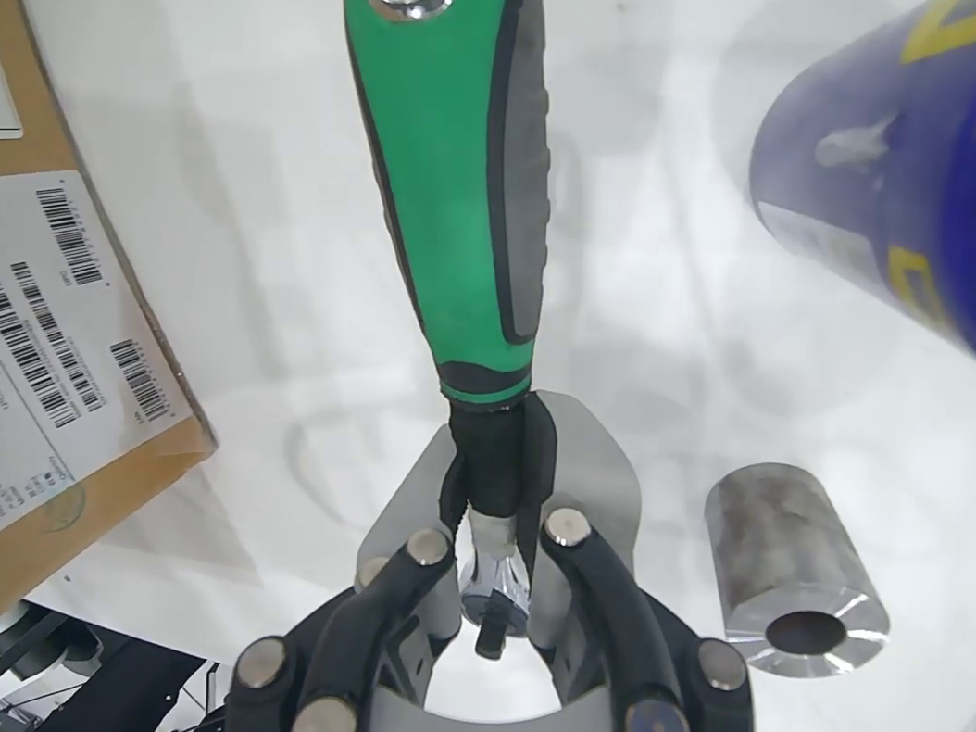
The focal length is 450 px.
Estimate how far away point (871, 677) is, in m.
0.18
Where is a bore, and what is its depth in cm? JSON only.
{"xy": [786, 565], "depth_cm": 10.9}
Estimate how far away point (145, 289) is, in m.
0.18
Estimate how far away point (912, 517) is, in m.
0.14
